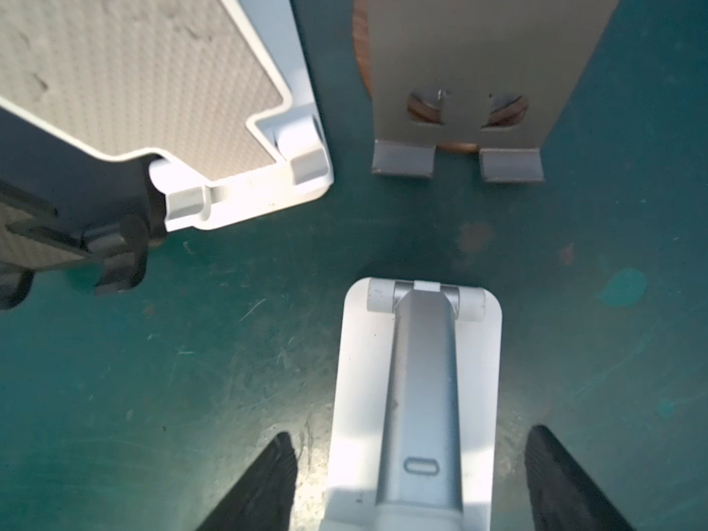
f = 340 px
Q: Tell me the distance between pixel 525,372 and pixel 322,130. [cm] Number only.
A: 13.3
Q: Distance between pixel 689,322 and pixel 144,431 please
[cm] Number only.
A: 24.8
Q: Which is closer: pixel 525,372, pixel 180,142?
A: pixel 180,142
